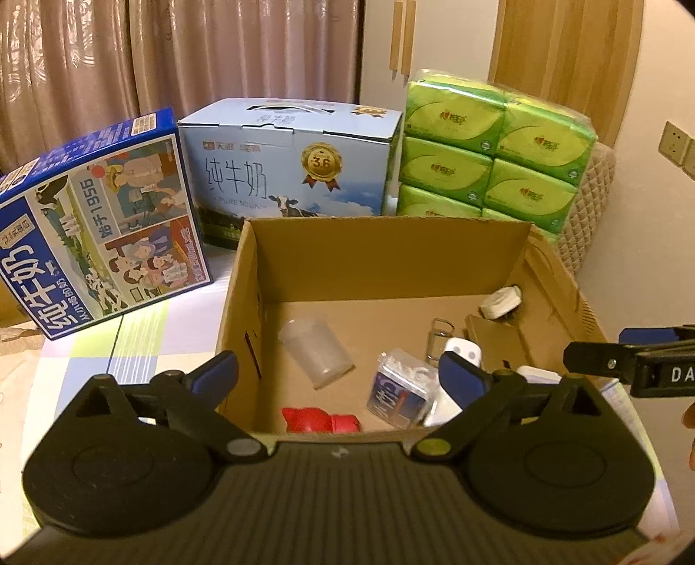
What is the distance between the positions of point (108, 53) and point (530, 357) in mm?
1521

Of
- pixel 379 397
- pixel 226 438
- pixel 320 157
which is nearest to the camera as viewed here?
pixel 226 438

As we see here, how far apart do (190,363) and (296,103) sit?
0.347 meters

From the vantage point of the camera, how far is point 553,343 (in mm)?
295

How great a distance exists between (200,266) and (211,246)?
91 millimetres

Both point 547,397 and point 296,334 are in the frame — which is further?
point 296,334

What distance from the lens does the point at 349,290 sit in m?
0.392

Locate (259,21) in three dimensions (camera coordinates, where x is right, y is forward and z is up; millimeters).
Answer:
(-290, 879, 917)

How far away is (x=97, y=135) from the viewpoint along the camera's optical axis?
26.4cm

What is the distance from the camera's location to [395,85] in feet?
2.706

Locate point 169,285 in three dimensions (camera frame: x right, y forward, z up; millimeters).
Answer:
(-221, 381, -12)

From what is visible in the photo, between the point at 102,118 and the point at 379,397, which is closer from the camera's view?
the point at 379,397

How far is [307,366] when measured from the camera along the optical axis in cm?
33.4

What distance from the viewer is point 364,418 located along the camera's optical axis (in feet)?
0.983

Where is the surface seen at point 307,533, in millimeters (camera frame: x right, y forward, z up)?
(-5, 38, -40)

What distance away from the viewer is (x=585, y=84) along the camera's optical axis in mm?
456

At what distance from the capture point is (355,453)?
0.191 feet

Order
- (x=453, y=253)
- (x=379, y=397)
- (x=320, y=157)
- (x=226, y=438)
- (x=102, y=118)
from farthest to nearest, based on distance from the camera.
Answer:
(x=102, y=118) → (x=453, y=253) → (x=320, y=157) → (x=379, y=397) → (x=226, y=438)

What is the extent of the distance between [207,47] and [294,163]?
103.6cm

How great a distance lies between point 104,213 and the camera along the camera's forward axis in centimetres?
27.2

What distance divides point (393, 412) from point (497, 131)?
0.352 metres

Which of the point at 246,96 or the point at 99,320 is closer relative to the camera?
the point at 99,320

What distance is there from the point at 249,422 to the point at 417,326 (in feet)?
0.731
